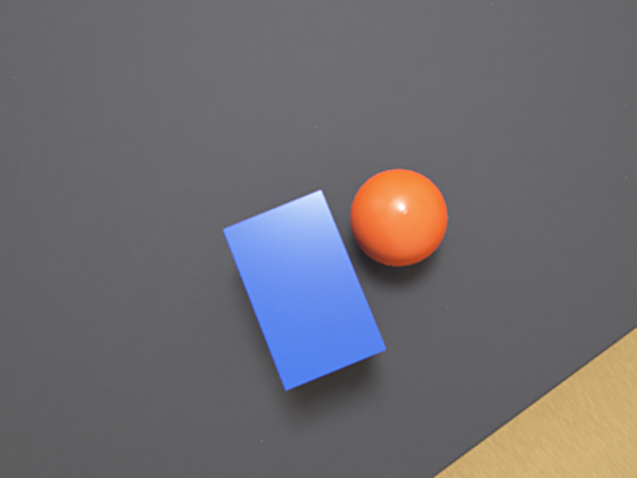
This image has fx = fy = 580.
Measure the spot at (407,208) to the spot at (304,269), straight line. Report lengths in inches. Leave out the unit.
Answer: 3.1
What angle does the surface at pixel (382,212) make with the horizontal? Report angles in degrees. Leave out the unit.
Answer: 25
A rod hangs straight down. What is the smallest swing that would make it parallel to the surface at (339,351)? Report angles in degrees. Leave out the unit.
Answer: 90
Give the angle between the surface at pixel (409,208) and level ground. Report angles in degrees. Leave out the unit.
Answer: 7
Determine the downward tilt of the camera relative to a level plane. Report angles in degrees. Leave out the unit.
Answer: 85
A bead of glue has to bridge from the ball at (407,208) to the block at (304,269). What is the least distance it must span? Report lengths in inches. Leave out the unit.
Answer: 0.5
